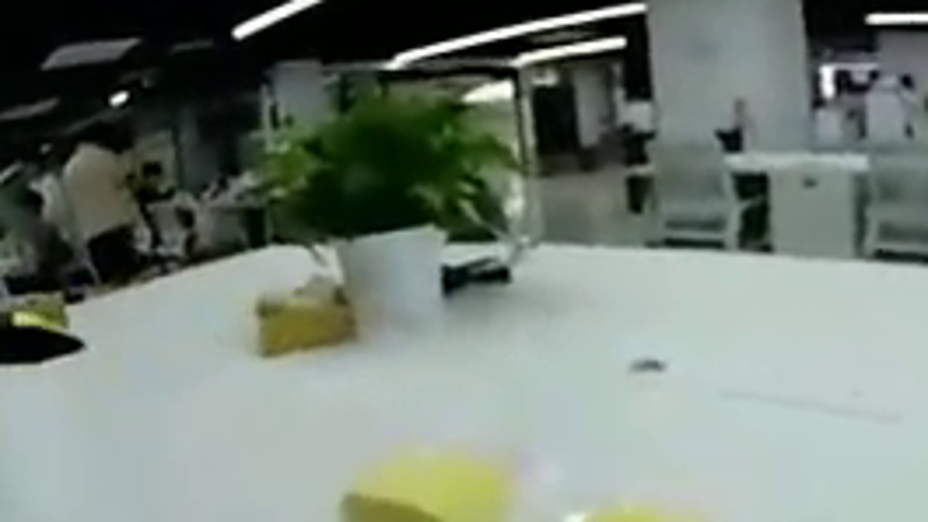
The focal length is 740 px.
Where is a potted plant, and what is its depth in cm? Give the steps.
Location: (400, 169)
Opposite edges: (334, 248), (479, 127)
Span in the image = sqrt((479 - 334)**2 + (248 - 127)**2) = 189 px
Real span ~ 25.4 cm
Distance = focal length * real span / span in the image = 740 * 25.4 / 189 = 99.4 cm
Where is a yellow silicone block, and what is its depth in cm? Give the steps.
Location: (425, 513)
Opposite edges: (344, 514), (506, 514)
Span in the image = 506 - 344 = 162 px
Real span ~ 9.9 cm
Distance = focal length * real span / span in the image = 740 * 9.9 / 162 = 45.2 cm
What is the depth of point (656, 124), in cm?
547.5
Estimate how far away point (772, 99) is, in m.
5.187
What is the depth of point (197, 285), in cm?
161.8
